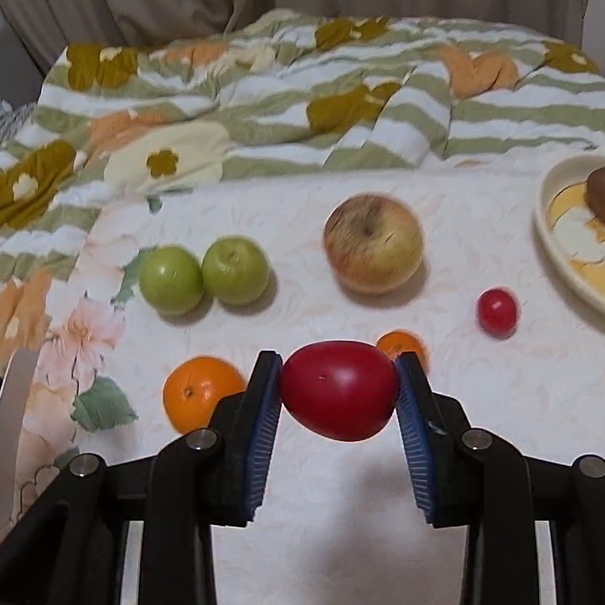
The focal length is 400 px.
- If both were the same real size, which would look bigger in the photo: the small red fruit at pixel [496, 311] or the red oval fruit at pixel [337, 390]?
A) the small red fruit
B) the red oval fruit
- B) the red oval fruit
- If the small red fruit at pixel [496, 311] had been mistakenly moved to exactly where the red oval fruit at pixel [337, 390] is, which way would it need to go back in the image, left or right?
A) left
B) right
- B) right
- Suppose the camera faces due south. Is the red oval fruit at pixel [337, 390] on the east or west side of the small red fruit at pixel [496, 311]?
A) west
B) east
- B) east
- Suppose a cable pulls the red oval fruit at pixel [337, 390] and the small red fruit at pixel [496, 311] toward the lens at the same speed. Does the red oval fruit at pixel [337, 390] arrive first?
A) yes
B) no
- A) yes
